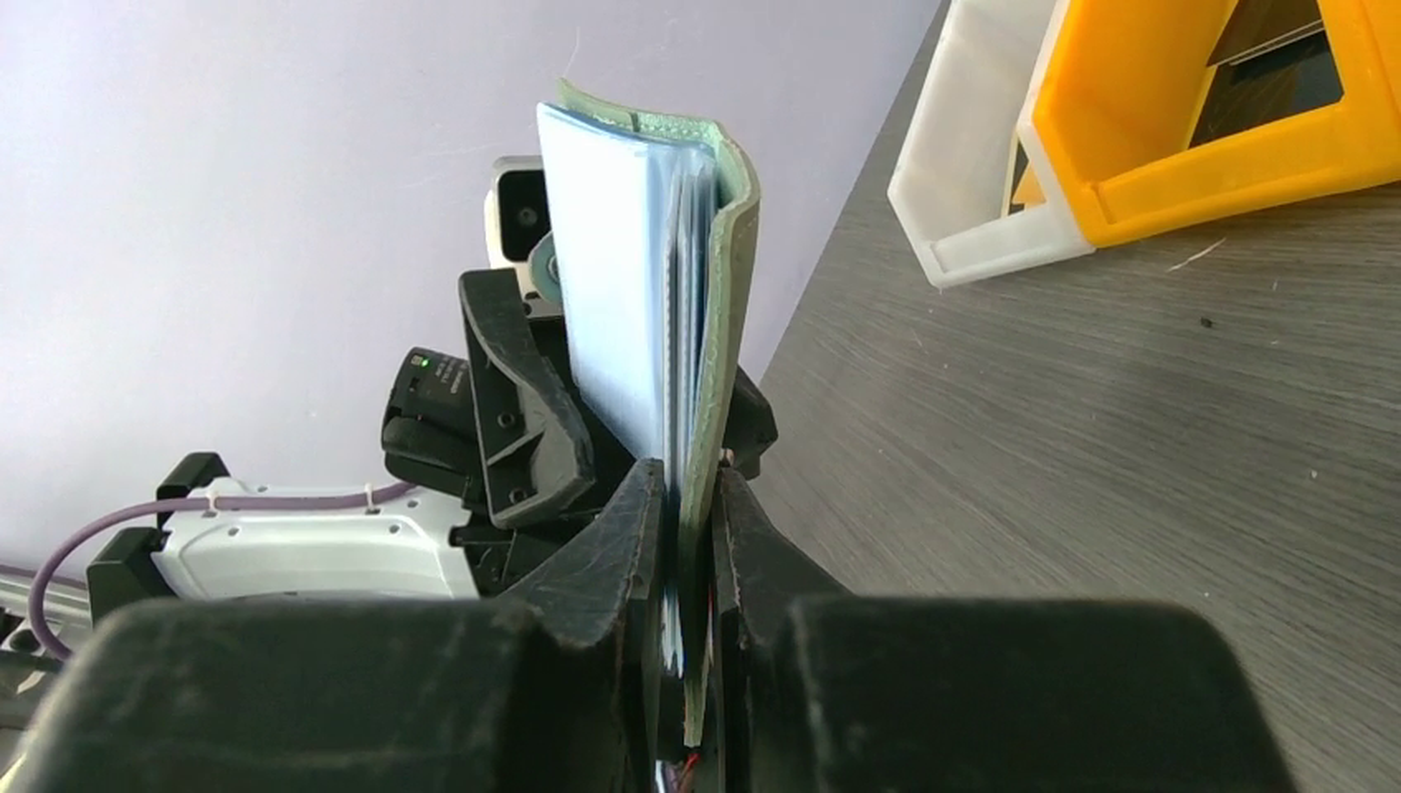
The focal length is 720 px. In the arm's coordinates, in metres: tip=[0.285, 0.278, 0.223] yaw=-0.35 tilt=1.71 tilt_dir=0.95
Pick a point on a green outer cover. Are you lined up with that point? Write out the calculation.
Green outer cover: pixel (727, 276)
Where the gripper would land if lowered straight down: (1327, 750)
Offset right in the picture ≈ 0.049 m, ignoring height (the point only appears left of the landing spot because of the viewpoint)
Offset up in the picture ≈ -0.016 m, ignoring height (the point only appears above the landing spot because of the viewpoint)
Picture right, in the arm's axes = (cos(yaw), sin(yaw)) = (cos(-0.35), sin(-0.35)) = (0.939, -0.343)
Picture up, in the arm's axes = (-sin(yaw), cos(yaw)) = (0.343, 0.939)
Move = offset right × picture right + offset up × picture up = 0.049 × (0.939, -0.343) + (-0.016) × (0.343, 0.939) = (0.041, -0.032) m
New position = tip + move = (0.285, 0.278) + (0.041, -0.032) = (0.326, 0.246) m
Distance to move = √(0.041² + (-0.032)²) = 0.052 m
Lined up (within 0.02 m)? 0.052 ≥ 0.02, so no
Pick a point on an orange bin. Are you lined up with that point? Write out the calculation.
Orange bin: pixel (1145, 182)
Where the gripper would land if lowered straight down: (1327, 750)
Offset right in the picture ≈ 0.098 m, ignoring height (the point only appears left of the landing spot because of the viewpoint)
Offset up in the picture ≈ 0.174 m
Picture right, in the arm's axes = (cos(yaw), sin(yaw)) = (cos(-0.35), sin(-0.35)) = (0.939, -0.343)
Picture up, in the arm's axes = (-sin(yaw), cos(yaw)) = (0.343, 0.939)
Move = offset right × picture right + offset up × picture up = 0.098 × (0.939, -0.343) + 0.174 × (0.343, 0.939) = (0.152, 0.130) m
New position = tip + move = (0.285, 0.278) + (0.152, 0.130) = (0.437, 0.408) m
Distance to move = √(0.152² + 0.130²) = 0.200 m
Lined up (within 0.02 m)? 0.200 ≥ 0.02, so no
